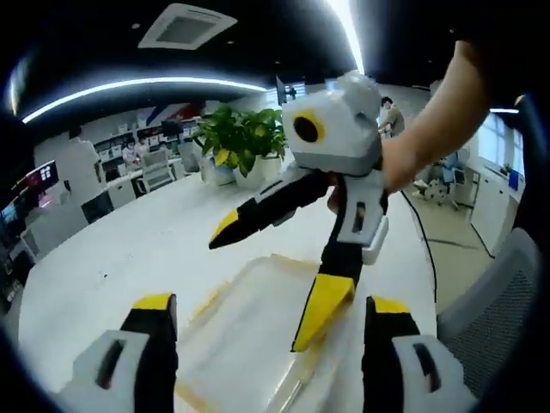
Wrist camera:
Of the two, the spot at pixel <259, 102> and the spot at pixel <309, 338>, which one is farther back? The spot at pixel <259, 102>
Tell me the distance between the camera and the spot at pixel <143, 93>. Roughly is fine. 308cm
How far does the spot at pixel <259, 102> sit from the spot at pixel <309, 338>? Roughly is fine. 653cm
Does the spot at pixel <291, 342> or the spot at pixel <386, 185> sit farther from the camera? The spot at pixel <291, 342>
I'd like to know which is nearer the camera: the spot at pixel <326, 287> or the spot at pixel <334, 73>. The spot at pixel <326, 287>
